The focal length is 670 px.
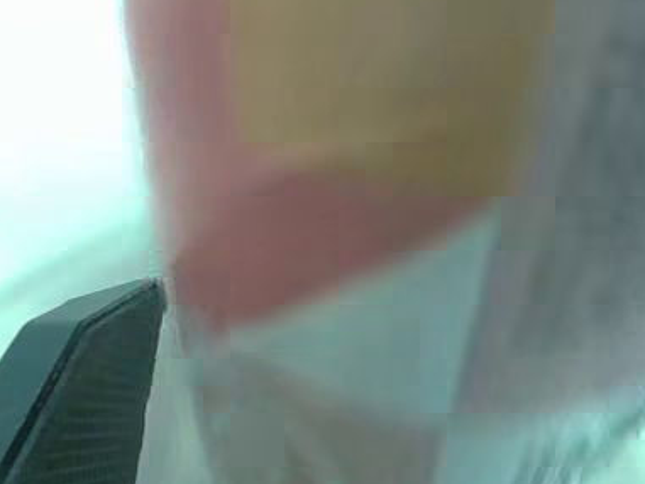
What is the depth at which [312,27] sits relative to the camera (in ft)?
0.140

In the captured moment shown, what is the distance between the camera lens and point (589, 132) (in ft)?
0.141

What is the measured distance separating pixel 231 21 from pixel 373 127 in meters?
0.013

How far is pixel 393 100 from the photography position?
0.043 meters

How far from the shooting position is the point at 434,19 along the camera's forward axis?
0.040m

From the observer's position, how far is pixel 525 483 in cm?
6.0

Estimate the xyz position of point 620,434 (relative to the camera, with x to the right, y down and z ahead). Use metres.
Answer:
(0.029, 0.019, 0.064)

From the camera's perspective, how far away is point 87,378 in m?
0.071

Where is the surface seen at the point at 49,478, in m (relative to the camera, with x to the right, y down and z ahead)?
(-0.026, 0.022, 0.063)

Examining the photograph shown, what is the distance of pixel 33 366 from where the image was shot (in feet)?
0.218

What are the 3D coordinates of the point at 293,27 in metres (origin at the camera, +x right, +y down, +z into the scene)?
(-0.002, -0.014, 0.044)

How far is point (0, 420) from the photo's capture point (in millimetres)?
61

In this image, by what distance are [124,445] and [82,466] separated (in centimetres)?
1.1

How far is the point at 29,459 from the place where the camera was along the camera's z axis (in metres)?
0.060
